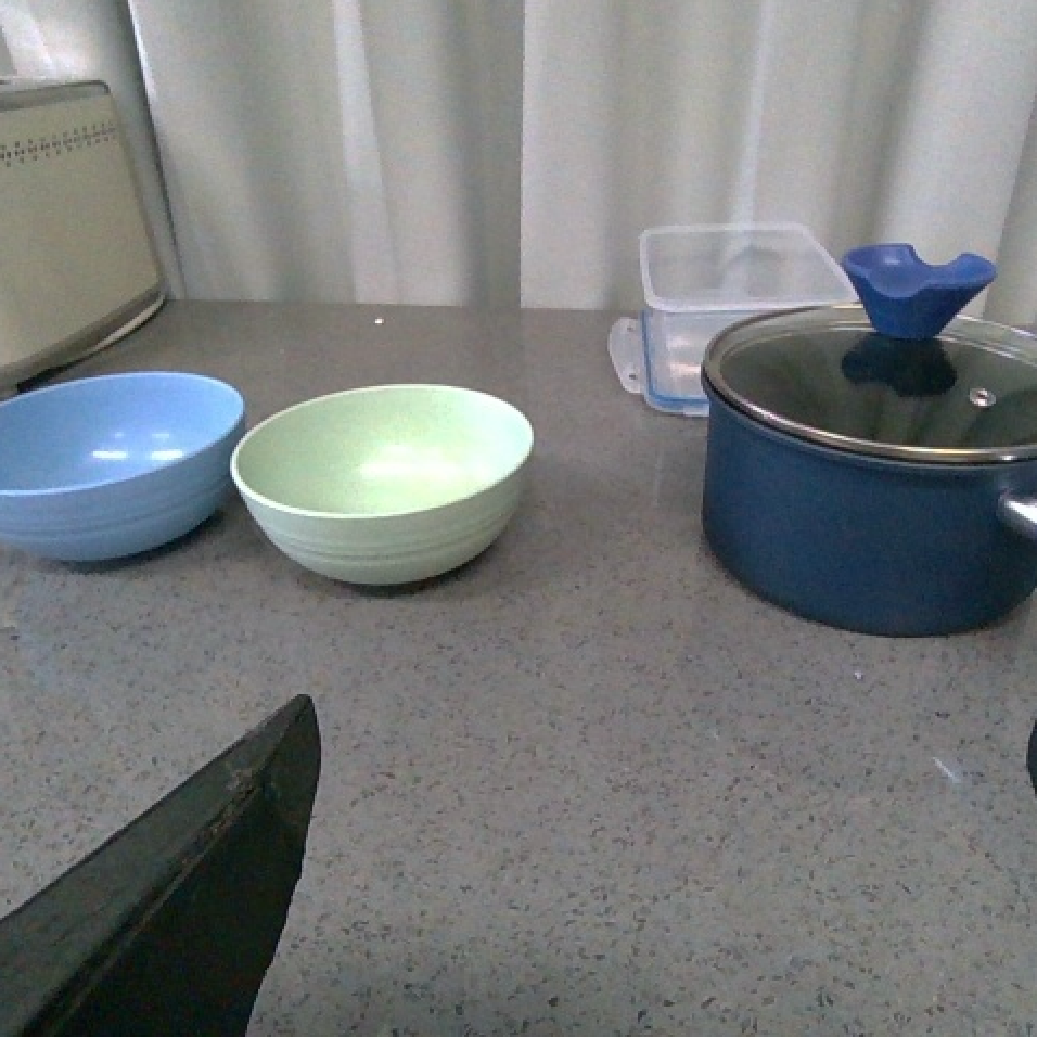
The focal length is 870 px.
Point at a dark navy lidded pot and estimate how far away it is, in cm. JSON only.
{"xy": [903, 463], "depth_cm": 31.1}
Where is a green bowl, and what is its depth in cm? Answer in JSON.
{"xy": [385, 480], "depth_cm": 44.8}
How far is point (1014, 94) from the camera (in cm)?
63.4
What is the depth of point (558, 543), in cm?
42.4
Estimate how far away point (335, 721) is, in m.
0.319
